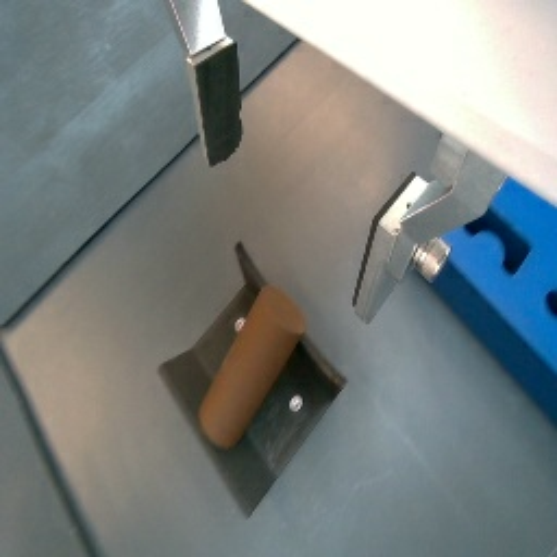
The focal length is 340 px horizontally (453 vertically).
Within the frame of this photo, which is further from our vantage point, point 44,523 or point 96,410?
point 96,410

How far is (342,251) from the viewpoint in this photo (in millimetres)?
355

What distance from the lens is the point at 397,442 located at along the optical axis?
0.994 ft

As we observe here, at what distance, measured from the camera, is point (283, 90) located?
1.366 ft

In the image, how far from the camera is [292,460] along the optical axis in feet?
0.999

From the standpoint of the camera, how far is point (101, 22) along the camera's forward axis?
13.43 inches

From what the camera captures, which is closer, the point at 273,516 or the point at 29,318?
the point at 273,516

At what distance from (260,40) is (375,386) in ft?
1.080

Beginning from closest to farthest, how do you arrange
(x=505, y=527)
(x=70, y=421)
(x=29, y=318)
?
(x=505, y=527), (x=70, y=421), (x=29, y=318)

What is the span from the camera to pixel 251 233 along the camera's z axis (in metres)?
0.367

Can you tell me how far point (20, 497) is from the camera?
0.936 ft

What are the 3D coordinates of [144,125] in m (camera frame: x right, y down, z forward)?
(-0.141, -0.127, 0.374)

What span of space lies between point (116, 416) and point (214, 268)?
14.3 centimetres

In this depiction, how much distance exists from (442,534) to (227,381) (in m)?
0.205

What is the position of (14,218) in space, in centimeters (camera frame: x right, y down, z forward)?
(-25.9, -4.5, 33.8)

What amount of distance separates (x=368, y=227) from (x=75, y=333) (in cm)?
31.8

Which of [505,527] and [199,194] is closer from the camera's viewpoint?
[505,527]

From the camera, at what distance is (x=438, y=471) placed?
29.5cm

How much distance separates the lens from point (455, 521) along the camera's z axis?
0.931ft

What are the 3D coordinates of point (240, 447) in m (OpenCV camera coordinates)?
(-0.027, 0.109, 0.292)

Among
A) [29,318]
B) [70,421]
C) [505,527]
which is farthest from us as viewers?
[29,318]

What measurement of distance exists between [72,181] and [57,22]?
113 mm

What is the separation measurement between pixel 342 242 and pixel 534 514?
24.1 centimetres
